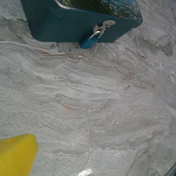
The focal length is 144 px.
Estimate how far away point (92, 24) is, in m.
0.20
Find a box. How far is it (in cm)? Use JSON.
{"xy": [54, 22], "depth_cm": 16.3}
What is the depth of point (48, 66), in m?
0.19
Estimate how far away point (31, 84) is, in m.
0.17
